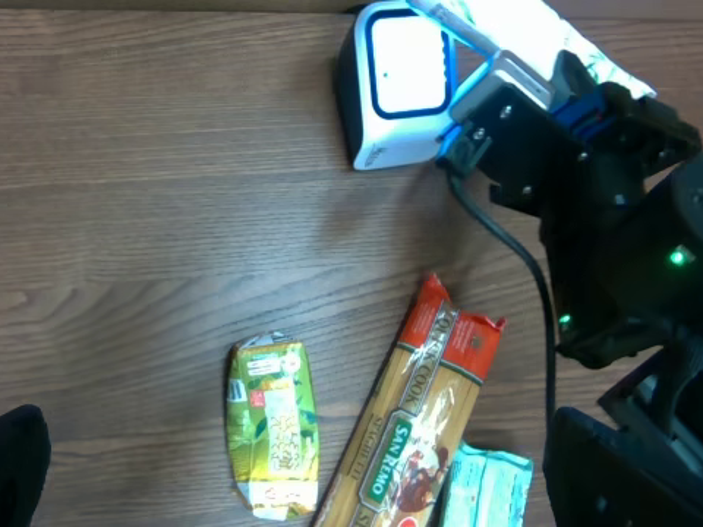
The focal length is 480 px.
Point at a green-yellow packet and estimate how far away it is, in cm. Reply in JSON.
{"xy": [270, 395], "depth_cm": 37.3}
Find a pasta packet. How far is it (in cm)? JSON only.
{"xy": [403, 444], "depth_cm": 38.2}
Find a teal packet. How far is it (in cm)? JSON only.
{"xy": [488, 475], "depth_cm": 40.1}
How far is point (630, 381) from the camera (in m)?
0.246
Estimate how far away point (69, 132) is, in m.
0.412
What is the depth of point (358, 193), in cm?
44.9
